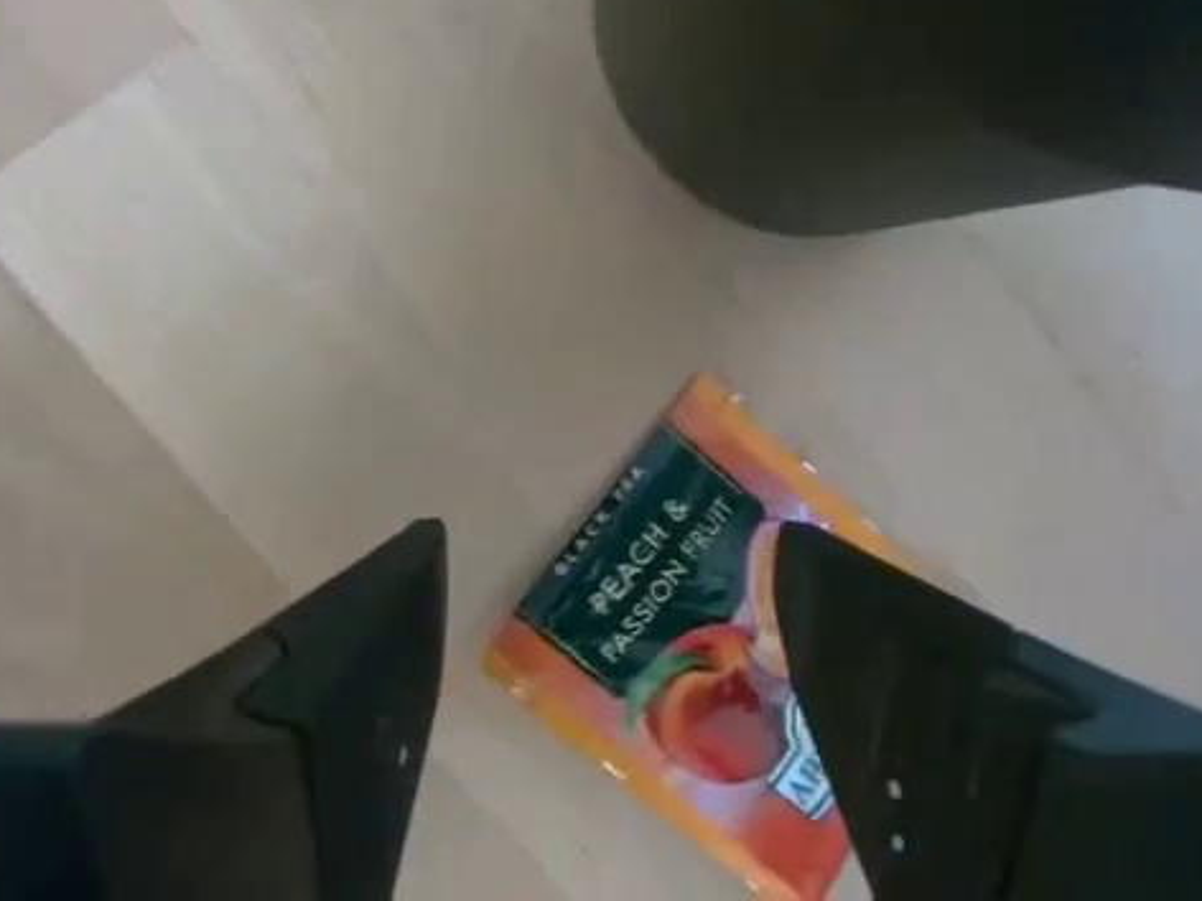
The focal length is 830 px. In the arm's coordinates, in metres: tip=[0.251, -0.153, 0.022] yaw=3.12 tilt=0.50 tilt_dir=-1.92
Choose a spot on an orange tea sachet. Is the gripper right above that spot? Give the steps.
Orange tea sachet: at (676, 650)
Going straight down, the gripper lands at: (560, 565)
Offset right in the picture: about 0.020 m
Offset up in the picture: about -0.015 m
Picture right, in the arm's axes = (cos(yaw), sin(yaw)) = (cos(3.12), sin(3.12)) = (-1.000, 0.022)
Picture up, in the arm's axes = (-sin(yaw), cos(yaw)) = (-0.022, -1.000)
Move = offset right * picture right + offset up * picture up = 0.020 * (-1.000, 0.022) + (-0.015) * (-0.022, -1.000) = (-0.020, 0.015) m
Target = tip + move = (0.251, -0.153) + (-0.020, 0.015) = (0.231, -0.138) m
Distance to move = sqrt((-0.020)^2 + 0.015^2) = 0.025 m
Lined up (within 0.02 m)? 0.025 >= 0.02, so no
